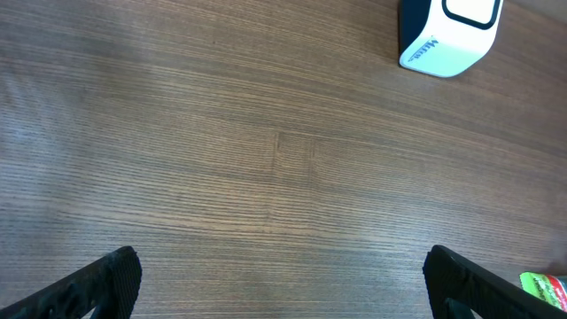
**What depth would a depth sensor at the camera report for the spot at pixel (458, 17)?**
roughly 28.6 centimeters

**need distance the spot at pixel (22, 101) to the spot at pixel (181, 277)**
roughly 17.9 centimeters

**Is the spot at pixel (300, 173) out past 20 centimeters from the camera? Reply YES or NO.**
YES

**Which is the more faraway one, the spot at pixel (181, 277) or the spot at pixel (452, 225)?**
the spot at pixel (452, 225)

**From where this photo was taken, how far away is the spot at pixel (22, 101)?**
roughly 21.3 centimeters

